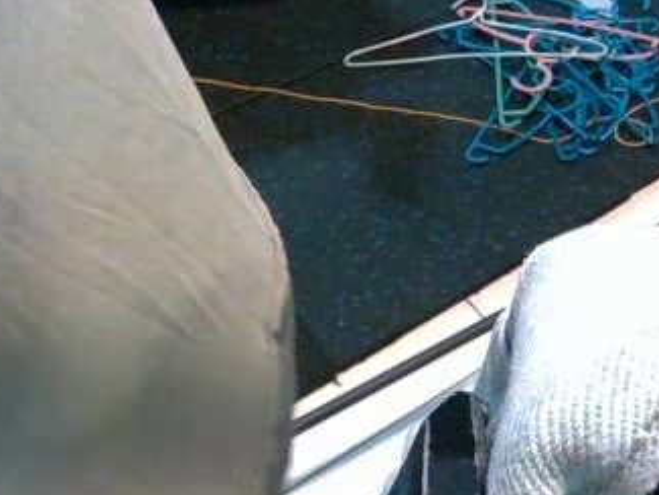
In this image, the depth of the point at (524, 307) is roughly 0.090 m.
The point at (509, 155) appears at a camera distance of 1.135 m.
Along the camera's viewing axis, the point at (591, 339) is 0.075 m out.
